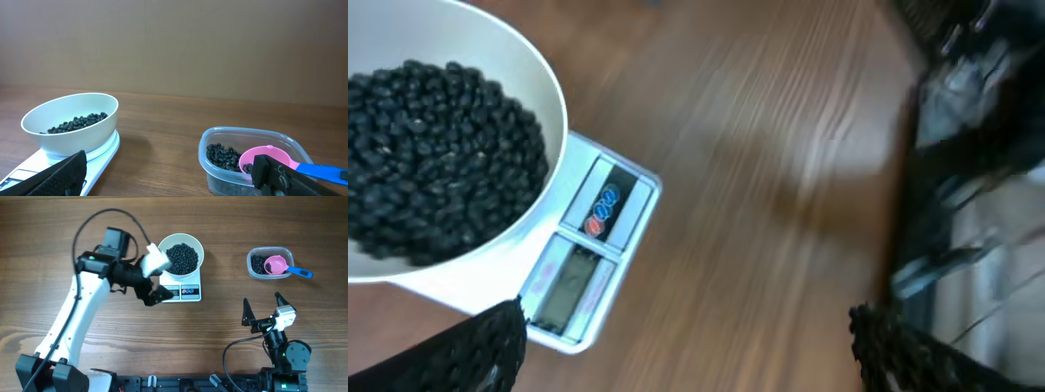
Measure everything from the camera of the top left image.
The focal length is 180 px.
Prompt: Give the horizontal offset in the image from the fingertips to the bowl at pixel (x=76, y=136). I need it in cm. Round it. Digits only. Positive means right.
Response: -15

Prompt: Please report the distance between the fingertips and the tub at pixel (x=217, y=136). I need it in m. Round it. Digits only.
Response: 0.25

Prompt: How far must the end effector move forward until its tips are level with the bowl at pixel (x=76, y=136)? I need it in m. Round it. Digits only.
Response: 0.16

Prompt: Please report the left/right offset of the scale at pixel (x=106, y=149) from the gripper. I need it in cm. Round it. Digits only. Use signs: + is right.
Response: -13

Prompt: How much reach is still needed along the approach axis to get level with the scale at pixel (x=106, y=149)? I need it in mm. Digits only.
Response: 194

